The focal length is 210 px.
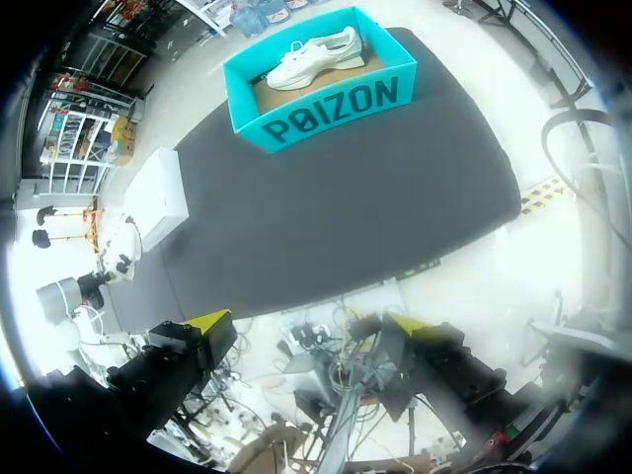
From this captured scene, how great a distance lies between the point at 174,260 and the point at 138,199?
0.295 meters

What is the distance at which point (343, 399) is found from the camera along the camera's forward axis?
2.833 ft

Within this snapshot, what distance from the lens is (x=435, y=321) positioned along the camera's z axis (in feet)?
3.529

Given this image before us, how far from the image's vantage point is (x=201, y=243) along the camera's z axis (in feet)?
2.052

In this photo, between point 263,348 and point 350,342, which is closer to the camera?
point 350,342

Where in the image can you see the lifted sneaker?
(120, 255)

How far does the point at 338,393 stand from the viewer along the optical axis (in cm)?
100.5

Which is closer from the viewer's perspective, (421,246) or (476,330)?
(421,246)

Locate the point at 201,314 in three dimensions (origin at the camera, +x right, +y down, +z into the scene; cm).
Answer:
(-39.6, 27.5, 66.0)

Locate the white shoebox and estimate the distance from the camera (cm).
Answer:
(162, 193), 55.1 cm

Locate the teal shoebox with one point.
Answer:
(321, 83)

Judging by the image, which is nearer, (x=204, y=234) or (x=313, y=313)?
(x=204, y=234)

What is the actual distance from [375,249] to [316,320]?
0.890m

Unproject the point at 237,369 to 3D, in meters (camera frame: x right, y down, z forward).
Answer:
(-0.689, 1.242, 1.625)

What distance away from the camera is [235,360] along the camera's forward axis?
1.618m

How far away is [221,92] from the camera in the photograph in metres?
1.501

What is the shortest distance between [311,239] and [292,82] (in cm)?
43.8

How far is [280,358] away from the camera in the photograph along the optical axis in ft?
4.737

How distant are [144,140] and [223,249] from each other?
2842 mm

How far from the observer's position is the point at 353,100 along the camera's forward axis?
365 mm
